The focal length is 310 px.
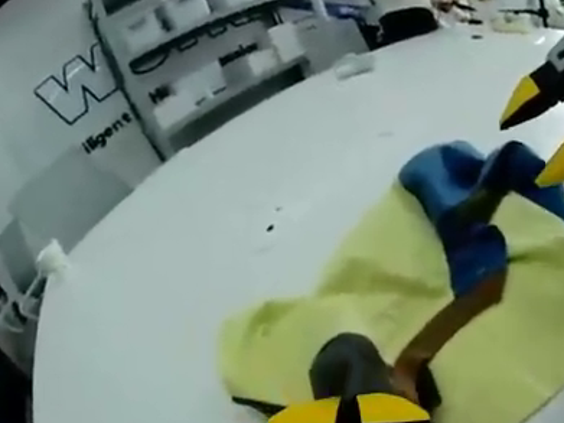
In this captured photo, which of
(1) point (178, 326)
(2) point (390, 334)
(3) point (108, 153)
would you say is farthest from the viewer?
(3) point (108, 153)

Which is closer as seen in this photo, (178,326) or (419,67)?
(178,326)

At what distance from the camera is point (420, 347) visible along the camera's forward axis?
0.167 meters

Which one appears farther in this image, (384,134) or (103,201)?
(103,201)

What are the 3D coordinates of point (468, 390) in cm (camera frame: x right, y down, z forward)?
(10.6, 10.4, 13.2)

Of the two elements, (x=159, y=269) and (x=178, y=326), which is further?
(x=159, y=269)

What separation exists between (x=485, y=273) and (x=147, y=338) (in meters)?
0.330

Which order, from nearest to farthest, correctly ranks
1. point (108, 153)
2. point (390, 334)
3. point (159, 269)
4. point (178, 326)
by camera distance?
point (390, 334) → point (178, 326) → point (159, 269) → point (108, 153)

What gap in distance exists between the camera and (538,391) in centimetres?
10.6

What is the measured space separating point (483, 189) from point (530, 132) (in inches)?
7.08

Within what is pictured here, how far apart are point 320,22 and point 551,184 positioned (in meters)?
2.423

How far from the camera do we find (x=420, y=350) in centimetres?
16.5

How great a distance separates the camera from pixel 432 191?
211mm

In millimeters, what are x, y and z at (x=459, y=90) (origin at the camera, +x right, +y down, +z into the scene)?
(326, -249, 490)

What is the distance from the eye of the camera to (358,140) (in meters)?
0.445

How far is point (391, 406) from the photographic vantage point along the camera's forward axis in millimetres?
80

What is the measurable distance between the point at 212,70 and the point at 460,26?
5.510 ft

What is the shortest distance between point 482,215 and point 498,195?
0.035 metres

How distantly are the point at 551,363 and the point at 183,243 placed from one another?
1.399 feet

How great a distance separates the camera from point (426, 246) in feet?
0.691

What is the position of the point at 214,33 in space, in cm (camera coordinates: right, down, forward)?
(-65.3, -153.8, 230.6)

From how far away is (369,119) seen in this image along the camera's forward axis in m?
0.500

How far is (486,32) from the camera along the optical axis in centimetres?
100.7
